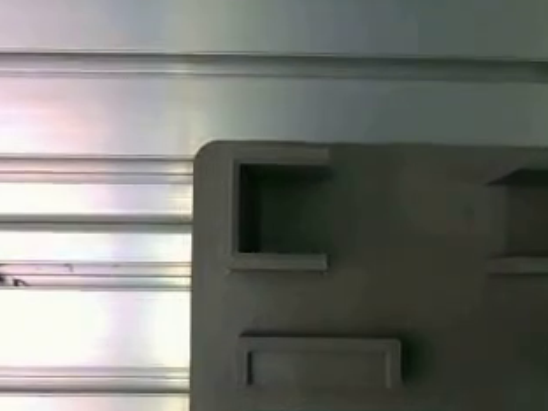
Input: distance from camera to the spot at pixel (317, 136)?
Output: 10.4 in
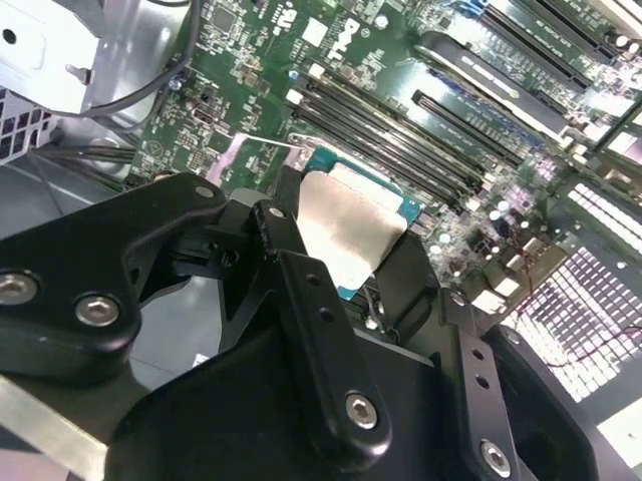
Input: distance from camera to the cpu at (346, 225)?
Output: 5.8 in
